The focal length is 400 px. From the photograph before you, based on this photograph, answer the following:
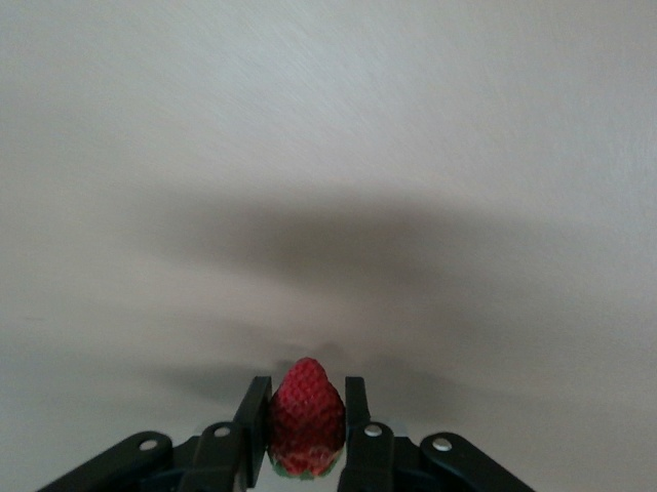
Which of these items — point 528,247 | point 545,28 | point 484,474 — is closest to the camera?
point 484,474

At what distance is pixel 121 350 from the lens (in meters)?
0.178

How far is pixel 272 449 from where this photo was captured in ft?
0.448

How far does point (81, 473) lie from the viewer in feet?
0.317

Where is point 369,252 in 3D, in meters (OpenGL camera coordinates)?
(0.015, -0.001, -0.165)

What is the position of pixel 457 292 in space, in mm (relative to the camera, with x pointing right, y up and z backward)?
(54, -18, -169)

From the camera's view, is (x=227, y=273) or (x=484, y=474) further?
(x=227, y=273)

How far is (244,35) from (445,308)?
0.134 metres

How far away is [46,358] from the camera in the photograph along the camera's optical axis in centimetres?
17.9

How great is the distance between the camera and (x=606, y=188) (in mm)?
158

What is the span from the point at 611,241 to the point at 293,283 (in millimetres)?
133

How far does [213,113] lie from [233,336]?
9.4cm

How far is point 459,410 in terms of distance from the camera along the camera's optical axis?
7.22 inches

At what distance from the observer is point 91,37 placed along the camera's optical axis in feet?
0.480

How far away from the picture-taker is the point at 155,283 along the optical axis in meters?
0.170

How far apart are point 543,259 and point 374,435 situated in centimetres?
10.4

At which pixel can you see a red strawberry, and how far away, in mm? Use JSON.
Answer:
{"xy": [306, 412], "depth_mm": 136}

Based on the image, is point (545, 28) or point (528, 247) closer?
point (545, 28)
